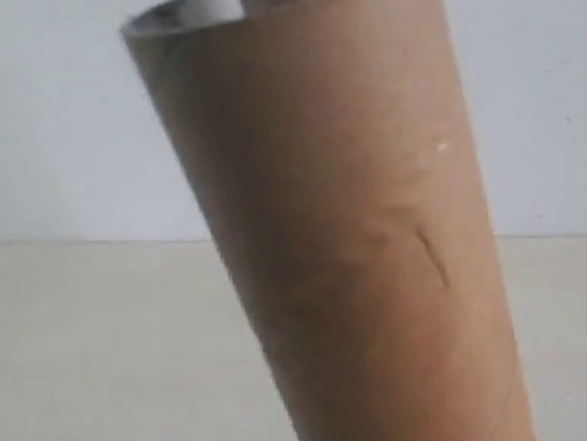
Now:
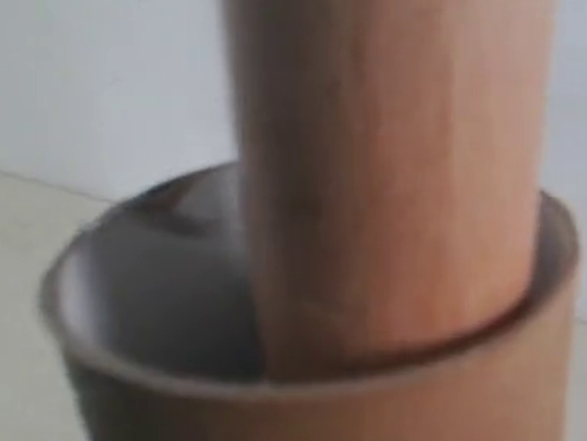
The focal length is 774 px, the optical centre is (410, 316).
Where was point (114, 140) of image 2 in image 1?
[76, 182]
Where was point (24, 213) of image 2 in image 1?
[5, 272]
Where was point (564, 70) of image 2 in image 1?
[467, 14]
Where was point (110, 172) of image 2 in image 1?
[79, 213]
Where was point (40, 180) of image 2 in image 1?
[13, 239]
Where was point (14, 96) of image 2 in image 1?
out of view
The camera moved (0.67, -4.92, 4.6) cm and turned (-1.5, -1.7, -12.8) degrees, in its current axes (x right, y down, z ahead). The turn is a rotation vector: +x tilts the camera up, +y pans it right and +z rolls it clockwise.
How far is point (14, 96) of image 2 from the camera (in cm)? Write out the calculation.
Same point in image 1: out of view, so can't triangulate
Estimated depth ≈ 66.6 cm
